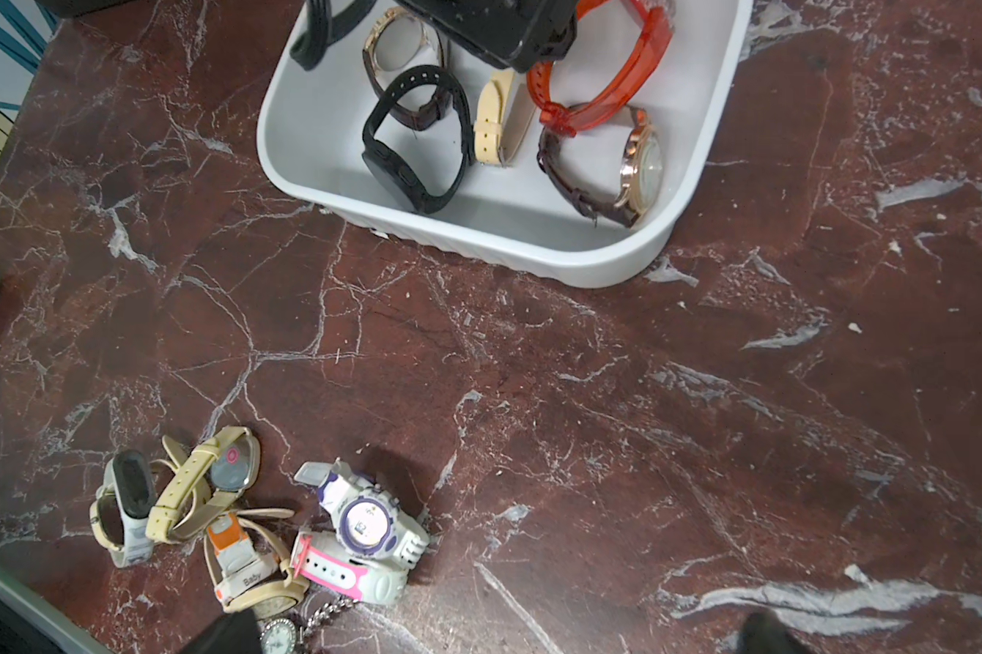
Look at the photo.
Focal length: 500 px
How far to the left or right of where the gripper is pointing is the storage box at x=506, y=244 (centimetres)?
Right: 0.6 cm.
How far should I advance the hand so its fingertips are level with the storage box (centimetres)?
15.3 cm.
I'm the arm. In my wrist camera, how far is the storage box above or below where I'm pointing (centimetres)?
Up: 3.1 cm.
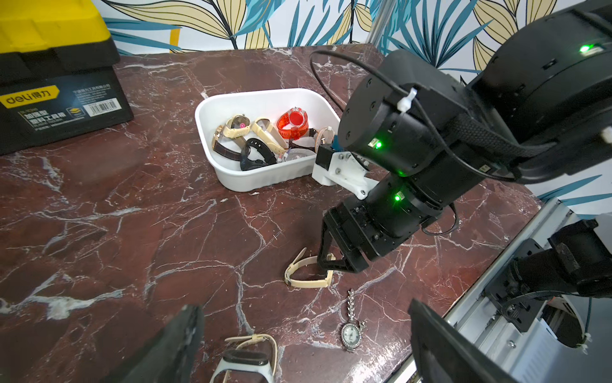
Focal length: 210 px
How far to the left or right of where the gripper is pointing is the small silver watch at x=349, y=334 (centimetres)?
Right: 5.7 cm.
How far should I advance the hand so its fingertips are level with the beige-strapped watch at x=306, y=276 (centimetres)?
16.1 cm.
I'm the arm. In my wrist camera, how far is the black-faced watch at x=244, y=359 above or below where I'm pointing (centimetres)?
Down: 15.2 cm.
